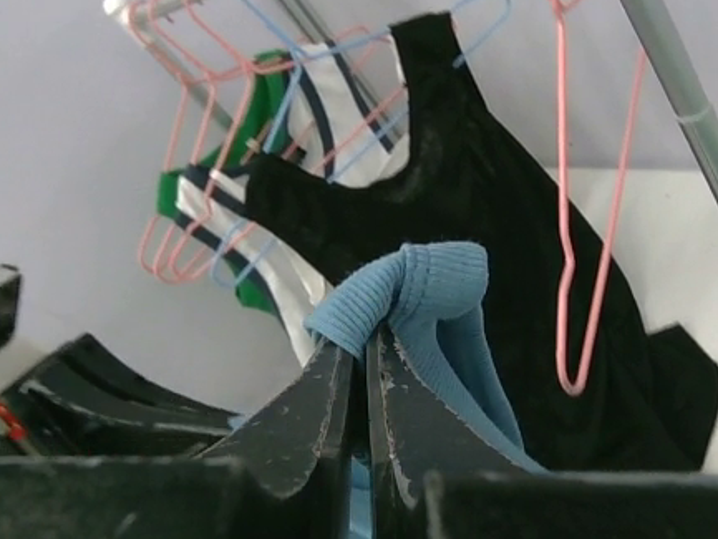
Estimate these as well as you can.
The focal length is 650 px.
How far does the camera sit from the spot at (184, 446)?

32.6 cm.

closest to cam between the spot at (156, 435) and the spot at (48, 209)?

The spot at (156, 435).

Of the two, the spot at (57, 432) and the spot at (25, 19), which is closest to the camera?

The spot at (57, 432).

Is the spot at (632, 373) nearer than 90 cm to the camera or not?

Yes.

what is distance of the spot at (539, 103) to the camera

91.9 cm.

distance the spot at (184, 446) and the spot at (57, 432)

5.9 cm.

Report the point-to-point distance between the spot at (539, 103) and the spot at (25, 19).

68.3 cm.

